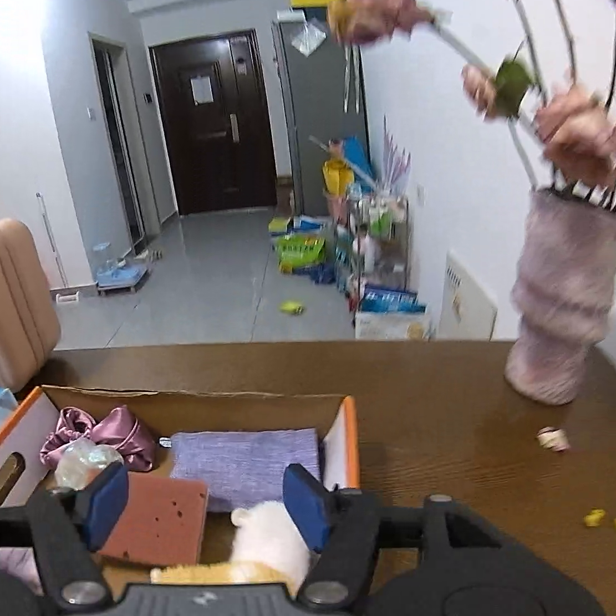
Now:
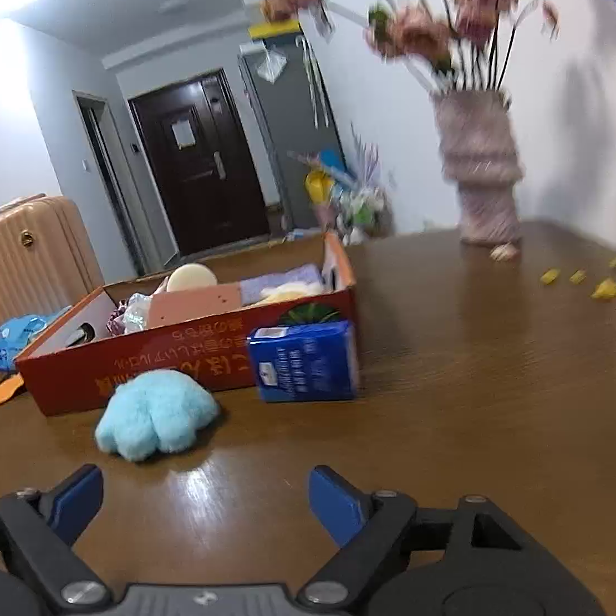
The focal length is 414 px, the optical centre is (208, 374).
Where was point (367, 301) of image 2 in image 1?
hidden
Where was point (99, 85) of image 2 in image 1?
[119, 28]
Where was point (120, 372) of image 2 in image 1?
hidden
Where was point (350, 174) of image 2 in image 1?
[373, 172]
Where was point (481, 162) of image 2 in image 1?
[570, 313]
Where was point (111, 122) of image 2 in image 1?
[127, 69]
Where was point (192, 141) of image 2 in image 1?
[210, 99]
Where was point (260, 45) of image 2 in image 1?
[299, 15]
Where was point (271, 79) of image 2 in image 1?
[305, 52]
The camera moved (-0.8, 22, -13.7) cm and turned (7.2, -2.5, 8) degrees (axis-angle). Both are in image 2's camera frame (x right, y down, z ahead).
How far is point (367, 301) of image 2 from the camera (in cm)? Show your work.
In image 1: hidden, so can't triangulate
Depth ~ 43.8 cm
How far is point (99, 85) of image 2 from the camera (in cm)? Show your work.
In image 1: (119, 28)
Lens distortion: too large to triangulate
Depth ~ 349.0 cm
